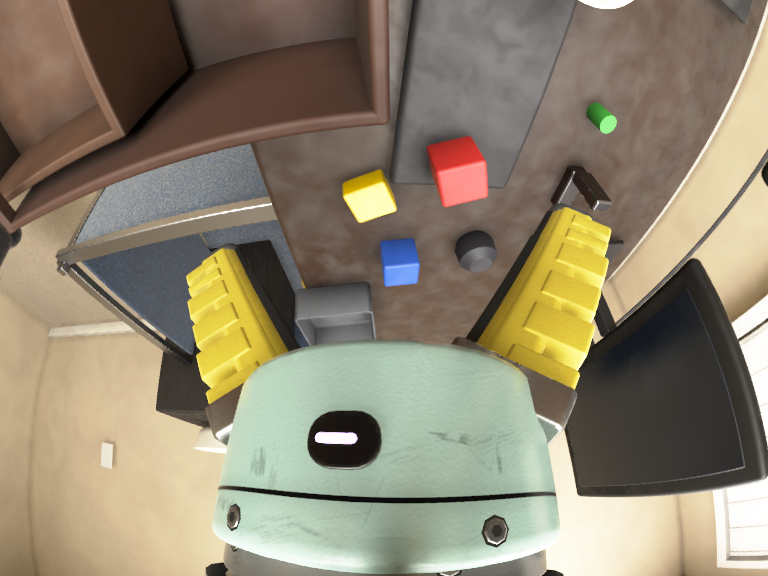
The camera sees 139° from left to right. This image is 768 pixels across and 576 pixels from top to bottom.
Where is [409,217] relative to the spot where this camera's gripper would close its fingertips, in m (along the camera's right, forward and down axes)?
(0.031, 0.302, -0.081)

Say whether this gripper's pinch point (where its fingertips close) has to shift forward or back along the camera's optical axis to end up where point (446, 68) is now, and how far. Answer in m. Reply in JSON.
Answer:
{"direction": "forward", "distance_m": 0.114}

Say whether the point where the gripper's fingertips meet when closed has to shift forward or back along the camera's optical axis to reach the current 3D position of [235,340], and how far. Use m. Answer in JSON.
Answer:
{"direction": "back", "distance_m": 0.043}

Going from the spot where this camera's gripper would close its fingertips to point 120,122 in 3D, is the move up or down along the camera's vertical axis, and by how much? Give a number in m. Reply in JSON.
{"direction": "up", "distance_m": 0.078}

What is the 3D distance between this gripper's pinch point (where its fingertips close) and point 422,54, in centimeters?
21.4

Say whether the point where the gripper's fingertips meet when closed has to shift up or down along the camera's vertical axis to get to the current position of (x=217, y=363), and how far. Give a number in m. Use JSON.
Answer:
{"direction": "down", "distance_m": 0.032}

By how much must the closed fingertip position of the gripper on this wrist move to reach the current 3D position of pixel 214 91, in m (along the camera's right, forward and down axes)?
(-0.111, 0.038, -0.112)

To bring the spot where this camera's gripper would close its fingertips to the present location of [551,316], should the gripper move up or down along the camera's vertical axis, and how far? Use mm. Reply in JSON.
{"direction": "down", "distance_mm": 20}

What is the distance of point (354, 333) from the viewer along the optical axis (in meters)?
0.642

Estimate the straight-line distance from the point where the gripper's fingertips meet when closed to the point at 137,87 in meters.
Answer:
0.186

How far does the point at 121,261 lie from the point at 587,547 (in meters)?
2.639

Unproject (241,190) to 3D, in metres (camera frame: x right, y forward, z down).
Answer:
(-0.292, 0.586, -0.200)

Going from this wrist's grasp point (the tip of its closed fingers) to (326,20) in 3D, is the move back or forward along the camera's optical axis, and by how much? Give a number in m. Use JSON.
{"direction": "forward", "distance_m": 0.071}

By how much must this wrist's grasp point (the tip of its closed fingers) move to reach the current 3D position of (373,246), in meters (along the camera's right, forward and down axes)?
(-0.018, 0.345, -0.047)

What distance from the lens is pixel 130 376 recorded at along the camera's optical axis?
5.836 feet

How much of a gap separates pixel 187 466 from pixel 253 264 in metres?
1.360

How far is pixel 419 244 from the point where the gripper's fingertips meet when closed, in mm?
360

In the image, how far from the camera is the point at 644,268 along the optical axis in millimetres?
1729

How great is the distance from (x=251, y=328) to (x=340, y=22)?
0.252m

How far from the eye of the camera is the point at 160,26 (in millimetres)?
127
